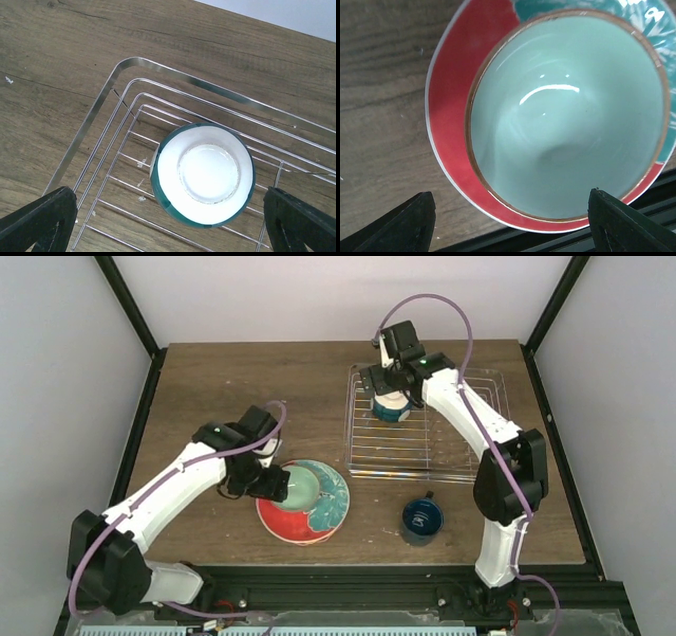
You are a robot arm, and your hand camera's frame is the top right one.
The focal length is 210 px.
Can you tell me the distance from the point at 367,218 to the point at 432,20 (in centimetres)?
21.5

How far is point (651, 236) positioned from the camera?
5.5 cm

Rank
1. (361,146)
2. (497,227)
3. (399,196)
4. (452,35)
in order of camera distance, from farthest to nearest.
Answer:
(497,227), (399,196), (361,146), (452,35)

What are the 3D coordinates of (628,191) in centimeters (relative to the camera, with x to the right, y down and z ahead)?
(7.7, 4.2, 13.3)

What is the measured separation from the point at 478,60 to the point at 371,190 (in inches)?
7.00

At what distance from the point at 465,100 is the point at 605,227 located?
0.389 feet

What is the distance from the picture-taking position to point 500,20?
5.80 inches

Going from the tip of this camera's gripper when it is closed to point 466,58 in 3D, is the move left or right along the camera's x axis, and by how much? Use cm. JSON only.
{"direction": "left", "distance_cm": 3.2}

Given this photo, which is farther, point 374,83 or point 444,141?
point 374,83

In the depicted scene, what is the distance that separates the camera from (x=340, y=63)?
175 mm

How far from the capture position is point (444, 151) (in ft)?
0.497

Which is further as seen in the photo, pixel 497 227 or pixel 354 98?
pixel 497 227

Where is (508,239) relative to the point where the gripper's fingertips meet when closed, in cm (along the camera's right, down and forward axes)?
(-0.2, 10.6, 16.2)

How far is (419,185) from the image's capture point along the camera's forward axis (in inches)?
8.61

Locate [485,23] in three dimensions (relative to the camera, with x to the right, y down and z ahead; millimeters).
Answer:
(-18, -74, 144)

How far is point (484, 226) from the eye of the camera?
0.810 feet

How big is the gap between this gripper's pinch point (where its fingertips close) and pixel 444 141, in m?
0.078

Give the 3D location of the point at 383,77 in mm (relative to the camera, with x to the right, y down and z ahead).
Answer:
(-114, -45, 184)

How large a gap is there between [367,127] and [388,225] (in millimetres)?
167

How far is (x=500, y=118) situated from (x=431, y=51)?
0.090 m

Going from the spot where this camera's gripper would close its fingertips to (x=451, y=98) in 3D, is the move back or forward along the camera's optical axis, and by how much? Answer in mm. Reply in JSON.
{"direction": "forward", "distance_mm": 53}

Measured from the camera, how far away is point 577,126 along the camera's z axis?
178 millimetres

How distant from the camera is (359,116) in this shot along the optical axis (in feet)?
0.622

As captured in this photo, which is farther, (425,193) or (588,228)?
(588,228)

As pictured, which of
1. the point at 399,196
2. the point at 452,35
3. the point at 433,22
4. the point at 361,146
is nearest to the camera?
the point at 452,35

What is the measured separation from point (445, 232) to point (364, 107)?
163 mm

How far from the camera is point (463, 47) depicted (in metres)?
0.143
